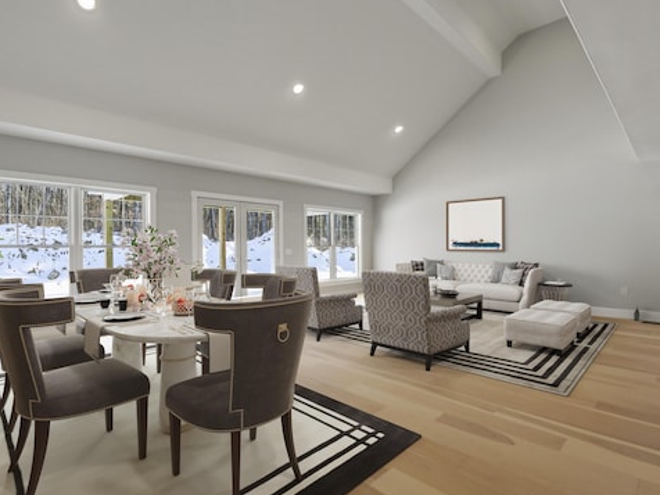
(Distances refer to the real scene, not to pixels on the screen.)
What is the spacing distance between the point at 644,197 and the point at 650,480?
18.2ft

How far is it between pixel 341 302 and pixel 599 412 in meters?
2.94

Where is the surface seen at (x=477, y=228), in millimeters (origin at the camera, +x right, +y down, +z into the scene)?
(3005, -391, 7698)

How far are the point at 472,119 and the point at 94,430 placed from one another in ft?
26.2

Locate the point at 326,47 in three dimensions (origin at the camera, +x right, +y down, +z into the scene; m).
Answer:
(-0.05, -2.72, 5.16)

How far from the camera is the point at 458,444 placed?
7.44 ft

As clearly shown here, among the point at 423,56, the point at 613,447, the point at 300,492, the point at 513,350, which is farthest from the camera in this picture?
the point at 423,56

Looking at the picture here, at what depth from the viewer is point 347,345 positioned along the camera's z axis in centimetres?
443

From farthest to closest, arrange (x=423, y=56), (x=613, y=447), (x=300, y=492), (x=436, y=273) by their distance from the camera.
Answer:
(x=436, y=273) → (x=423, y=56) → (x=613, y=447) → (x=300, y=492)

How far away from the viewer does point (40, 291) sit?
7.46 feet

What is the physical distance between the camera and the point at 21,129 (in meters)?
4.18

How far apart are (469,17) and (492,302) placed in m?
4.61

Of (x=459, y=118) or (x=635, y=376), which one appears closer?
(x=635, y=376)

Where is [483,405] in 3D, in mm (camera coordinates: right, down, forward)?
(1142, 1181, 2800)

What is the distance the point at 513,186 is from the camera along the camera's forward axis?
23.8ft

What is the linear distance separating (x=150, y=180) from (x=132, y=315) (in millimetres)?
3961

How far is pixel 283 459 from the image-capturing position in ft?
6.88

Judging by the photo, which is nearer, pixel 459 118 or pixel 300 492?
pixel 300 492

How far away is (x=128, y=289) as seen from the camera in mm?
2438

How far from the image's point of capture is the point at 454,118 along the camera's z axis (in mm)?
8081

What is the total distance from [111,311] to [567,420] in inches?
123

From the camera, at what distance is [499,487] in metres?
1.87

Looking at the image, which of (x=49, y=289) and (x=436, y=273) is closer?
(x=49, y=289)
